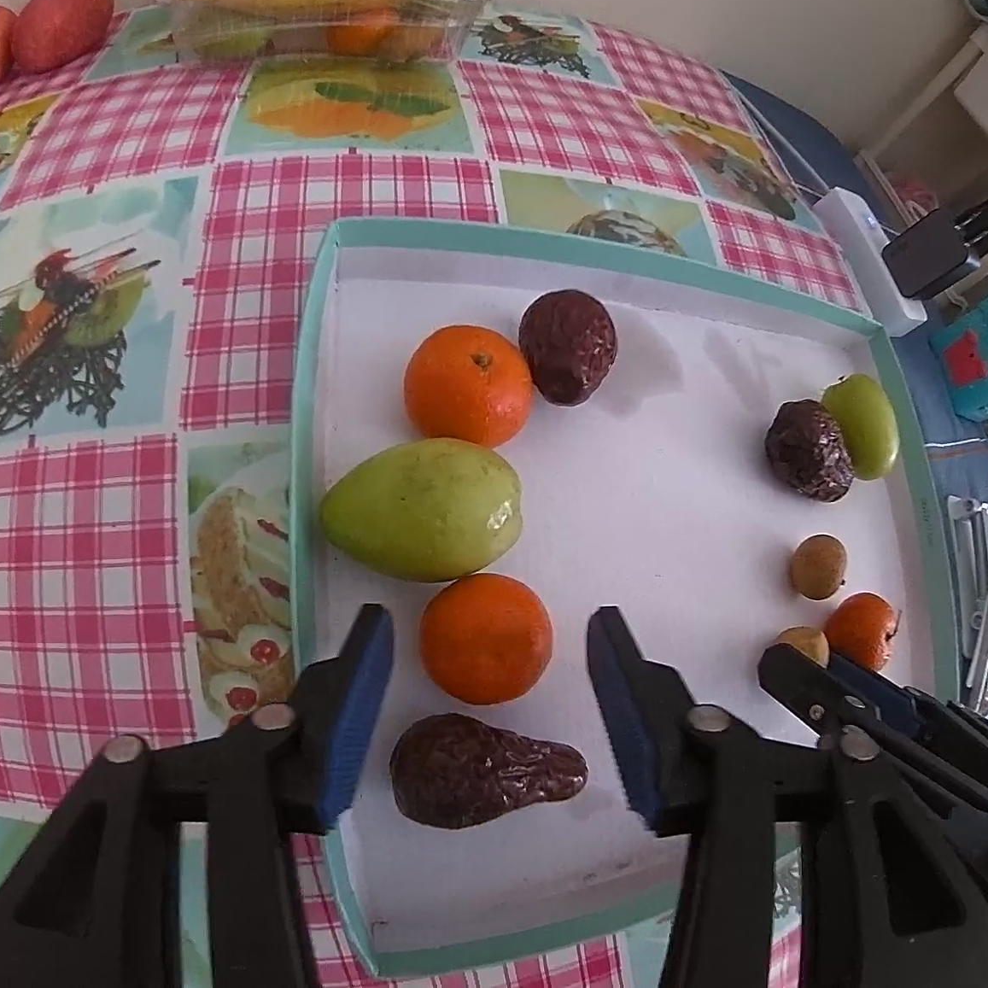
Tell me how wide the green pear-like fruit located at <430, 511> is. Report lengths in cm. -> Around 3.5 cm.
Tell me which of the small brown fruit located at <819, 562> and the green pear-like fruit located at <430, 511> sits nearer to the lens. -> The green pear-like fruit.
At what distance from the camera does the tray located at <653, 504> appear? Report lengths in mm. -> Around 178 mm.
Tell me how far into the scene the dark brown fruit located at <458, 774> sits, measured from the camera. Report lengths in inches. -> Around 4.4 in.
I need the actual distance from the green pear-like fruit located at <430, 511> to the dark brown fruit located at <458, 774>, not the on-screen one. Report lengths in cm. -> Around 6.4 cm.
